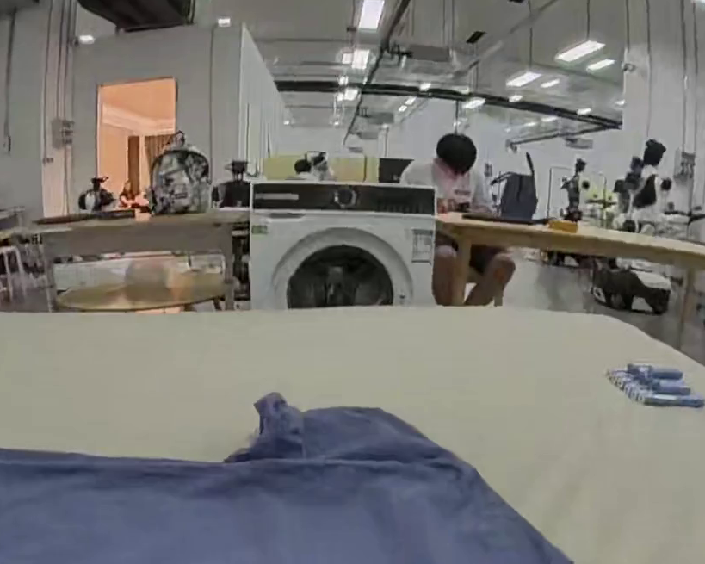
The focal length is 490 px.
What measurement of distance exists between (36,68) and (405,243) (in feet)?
19.955

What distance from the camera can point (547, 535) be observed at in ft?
1.131

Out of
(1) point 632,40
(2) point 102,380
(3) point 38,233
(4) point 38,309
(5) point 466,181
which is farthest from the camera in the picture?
(1) point 632,40

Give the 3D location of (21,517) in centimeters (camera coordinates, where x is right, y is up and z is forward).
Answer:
(-28.9, -19.0, 32.4)

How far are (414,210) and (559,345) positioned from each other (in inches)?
31.70

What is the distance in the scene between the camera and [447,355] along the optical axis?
791mm

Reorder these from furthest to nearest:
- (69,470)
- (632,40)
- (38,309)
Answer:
(632,40) > (38,309) > (69,470)

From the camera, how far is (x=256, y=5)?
8125 millimetres

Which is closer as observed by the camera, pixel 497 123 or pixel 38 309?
pixel 38 309

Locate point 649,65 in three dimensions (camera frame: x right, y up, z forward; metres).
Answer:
(3.997, 3.158, 5.626)

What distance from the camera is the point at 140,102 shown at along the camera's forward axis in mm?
6369

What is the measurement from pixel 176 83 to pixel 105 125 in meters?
1.240

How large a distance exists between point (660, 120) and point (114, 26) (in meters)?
7.525

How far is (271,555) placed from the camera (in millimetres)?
321

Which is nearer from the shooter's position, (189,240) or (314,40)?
(189,240)

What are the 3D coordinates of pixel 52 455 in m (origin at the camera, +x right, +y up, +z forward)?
(-0.305, -0.163, 0.413)

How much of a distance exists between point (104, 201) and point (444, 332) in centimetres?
350.3

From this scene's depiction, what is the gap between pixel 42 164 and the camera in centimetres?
534.3

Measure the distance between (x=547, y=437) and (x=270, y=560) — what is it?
1.145 feet

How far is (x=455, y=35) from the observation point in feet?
28.142

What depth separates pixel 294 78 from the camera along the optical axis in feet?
28.062

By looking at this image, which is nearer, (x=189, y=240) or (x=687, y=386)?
(x=687, y=386)

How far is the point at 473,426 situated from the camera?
54.0 cm
